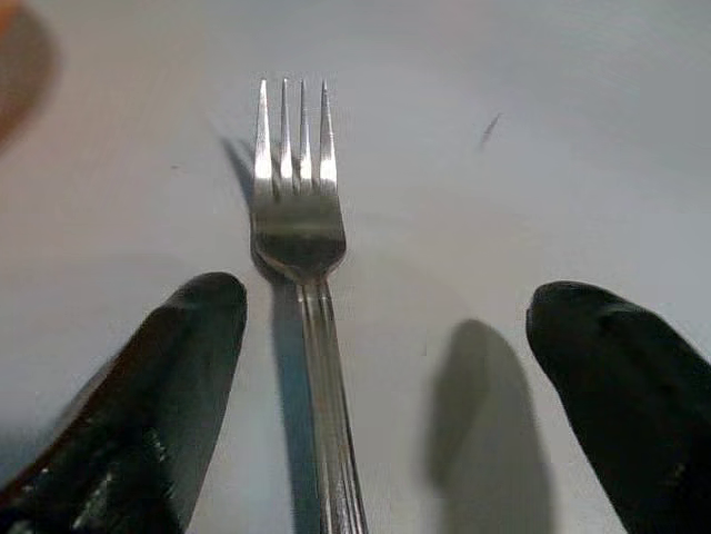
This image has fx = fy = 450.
I'd like the distance from the camera to the spot at pixel (500, 160). Answer: 15.4 cm
What depth would a depth sensor at the camera report for the spot at pixel (679, 392)? Answer: 6.2 cm
Estimate, in the real 3D scene, the distance from the spot at pixel (238, 284) to the spot at pixel (574, 249). Answer: 10.1 cm
Estimate depth: the spot at pixel (574, 249). Answer: 13.5 cm
Which object, the spot at pixel (238, 284) or the spot at pixel (534, 215), has more distance to the camera? Answer: the spot at pixel (534, 215)
What is the depth value of the spot at pixel (202, 438)? Answer: 7.5 cm
What's the distance from my viewpoint to the spot at pixel (241, 320)? Answer: 9.2 cm
